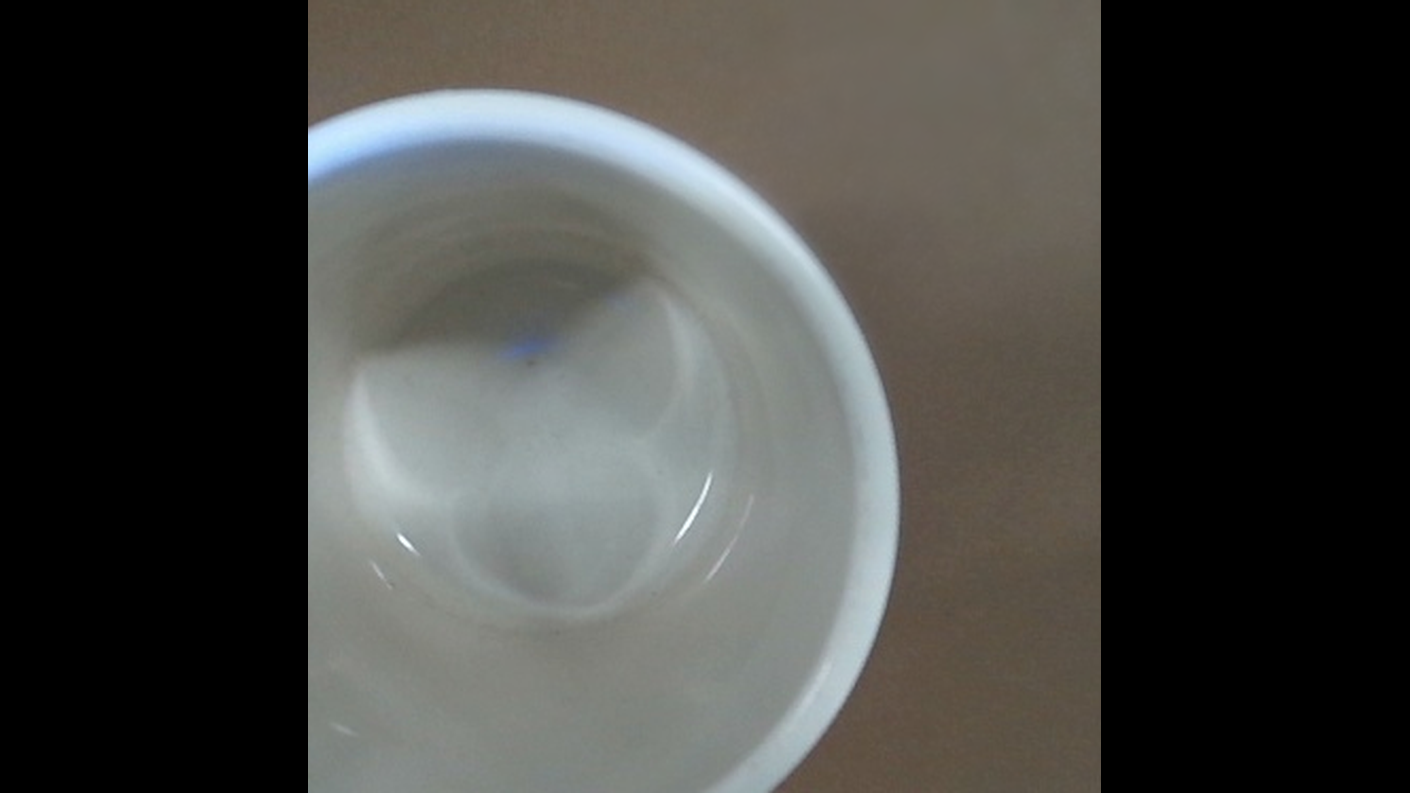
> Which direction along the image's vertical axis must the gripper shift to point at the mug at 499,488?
Up
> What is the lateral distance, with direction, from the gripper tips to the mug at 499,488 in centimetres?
Left: 0.8 centimeters
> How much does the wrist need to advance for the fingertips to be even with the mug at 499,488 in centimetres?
~1.9 centimeters
